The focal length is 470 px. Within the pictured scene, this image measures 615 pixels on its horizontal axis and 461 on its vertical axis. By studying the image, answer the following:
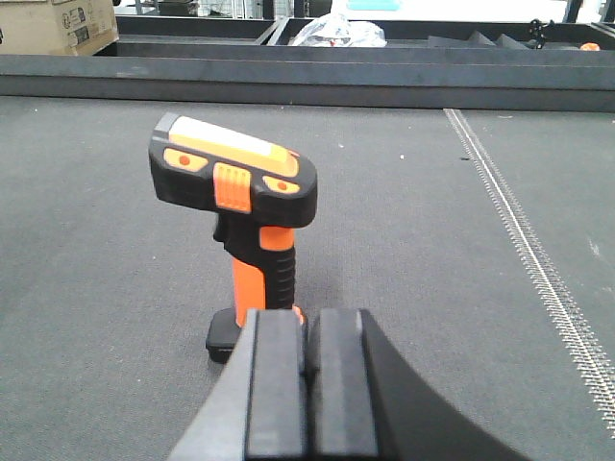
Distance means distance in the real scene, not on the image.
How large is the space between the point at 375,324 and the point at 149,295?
1.183 ft

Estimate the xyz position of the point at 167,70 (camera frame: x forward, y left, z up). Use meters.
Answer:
(0.863, 0.248, 0.262)

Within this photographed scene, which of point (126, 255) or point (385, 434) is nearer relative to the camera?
point (385, 434)

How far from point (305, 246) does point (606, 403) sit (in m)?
0.28

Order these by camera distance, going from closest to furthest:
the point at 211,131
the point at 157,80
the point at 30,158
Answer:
the point at 211,131 < the point at 30,158 < the point at 157,80

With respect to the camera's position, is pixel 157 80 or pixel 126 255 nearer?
pixel 126 255

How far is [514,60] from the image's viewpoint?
1043 millimetres

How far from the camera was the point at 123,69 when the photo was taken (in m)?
0.87

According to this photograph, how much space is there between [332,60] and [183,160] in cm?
86.6

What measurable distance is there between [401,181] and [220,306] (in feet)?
1.02

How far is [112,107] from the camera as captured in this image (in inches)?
34.29

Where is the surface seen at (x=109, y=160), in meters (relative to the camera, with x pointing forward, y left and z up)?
(0.676, 0.276, 0.078)

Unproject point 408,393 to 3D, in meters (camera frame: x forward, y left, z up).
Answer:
(0.085, -0.018, -0.031)

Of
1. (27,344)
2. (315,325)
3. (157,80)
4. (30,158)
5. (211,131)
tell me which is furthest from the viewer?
(157,80)

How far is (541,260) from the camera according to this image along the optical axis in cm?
47.9

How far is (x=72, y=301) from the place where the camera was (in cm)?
42.6

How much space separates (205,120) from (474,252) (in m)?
0.51

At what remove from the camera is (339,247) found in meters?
0.50

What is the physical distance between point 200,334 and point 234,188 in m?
0.17

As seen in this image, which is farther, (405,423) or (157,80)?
(157,80)

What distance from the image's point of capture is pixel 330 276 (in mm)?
457

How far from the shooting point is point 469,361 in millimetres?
371

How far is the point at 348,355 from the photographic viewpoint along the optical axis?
0.10 meters
